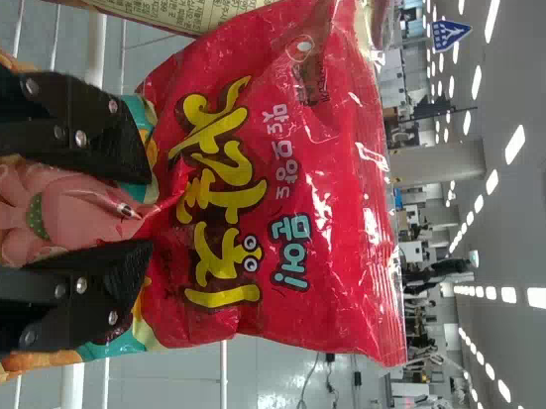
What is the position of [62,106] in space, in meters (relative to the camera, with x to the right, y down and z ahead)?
(-0.069, -0.032, 0.129)

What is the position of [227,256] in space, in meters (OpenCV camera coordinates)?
(-0.019, 0.022, 0.166)

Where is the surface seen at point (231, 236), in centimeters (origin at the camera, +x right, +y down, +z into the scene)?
(-1.7, 1.3, 16.5)

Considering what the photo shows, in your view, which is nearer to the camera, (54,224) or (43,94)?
(43,94)

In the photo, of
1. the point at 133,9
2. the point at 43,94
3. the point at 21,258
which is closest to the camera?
the point at 43,94

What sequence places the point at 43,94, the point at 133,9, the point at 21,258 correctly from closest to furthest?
the point at 43,94 → the point at 21,258 → the point at 133,9

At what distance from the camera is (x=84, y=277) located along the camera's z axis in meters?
0.13

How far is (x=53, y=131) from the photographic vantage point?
126mm

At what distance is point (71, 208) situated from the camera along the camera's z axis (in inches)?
6.22

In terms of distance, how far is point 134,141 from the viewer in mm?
161

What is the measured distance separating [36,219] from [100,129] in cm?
4.7

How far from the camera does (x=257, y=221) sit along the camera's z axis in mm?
162

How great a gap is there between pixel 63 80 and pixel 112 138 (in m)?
0.03

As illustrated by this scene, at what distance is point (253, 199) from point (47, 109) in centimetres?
7.8

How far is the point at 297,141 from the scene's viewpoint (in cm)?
15.7

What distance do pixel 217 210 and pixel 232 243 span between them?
1.5 centimetres

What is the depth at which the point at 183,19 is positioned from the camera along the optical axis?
19.3 cm

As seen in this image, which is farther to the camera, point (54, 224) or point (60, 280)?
point (54, 224)

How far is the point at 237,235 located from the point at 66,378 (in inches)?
6.09

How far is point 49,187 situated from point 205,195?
0.06 m

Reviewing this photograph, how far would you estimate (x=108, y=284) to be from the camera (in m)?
0.14

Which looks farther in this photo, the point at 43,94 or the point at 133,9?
the point at 133,9

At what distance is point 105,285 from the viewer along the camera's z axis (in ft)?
0.46
